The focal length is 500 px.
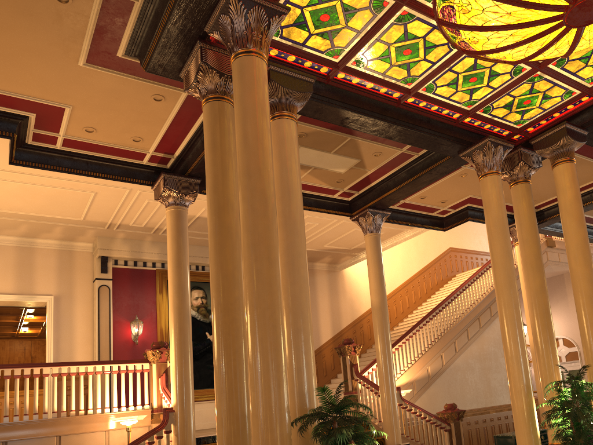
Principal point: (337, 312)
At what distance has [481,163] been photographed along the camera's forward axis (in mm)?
8369

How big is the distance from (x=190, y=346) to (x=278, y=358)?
4.15 meters

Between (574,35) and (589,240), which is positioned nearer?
(574,35)

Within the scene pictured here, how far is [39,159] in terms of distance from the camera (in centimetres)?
777

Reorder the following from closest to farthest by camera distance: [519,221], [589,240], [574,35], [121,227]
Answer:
[574,35], [519,221], [121,227], [589,240]

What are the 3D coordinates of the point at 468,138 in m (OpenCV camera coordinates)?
(2.17, -2.90, 8.43)

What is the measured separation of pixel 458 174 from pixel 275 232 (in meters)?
6.64

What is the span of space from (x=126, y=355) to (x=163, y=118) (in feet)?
22.1

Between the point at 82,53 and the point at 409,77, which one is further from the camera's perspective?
the point at 409,77

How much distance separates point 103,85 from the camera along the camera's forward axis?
21.2 feet

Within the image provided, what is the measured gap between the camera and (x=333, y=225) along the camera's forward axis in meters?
12.8

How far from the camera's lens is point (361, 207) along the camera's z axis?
35.8 feet

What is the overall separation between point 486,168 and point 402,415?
5.58 meters

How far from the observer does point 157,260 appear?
12.9 meters

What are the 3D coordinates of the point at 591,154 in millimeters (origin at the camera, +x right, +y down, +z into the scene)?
(4992, -3110, 9927)

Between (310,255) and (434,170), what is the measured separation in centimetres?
663

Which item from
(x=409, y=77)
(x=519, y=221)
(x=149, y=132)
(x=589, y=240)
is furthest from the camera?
(x=589, y=240)

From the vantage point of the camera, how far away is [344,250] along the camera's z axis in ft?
49.7

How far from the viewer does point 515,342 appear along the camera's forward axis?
783 cm

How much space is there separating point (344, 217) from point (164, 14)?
7.53 metres

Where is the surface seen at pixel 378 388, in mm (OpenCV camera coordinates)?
(920, 1617, 10683)

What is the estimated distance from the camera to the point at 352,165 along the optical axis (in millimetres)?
9372

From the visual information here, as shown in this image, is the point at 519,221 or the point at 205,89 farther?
the point at 519,221
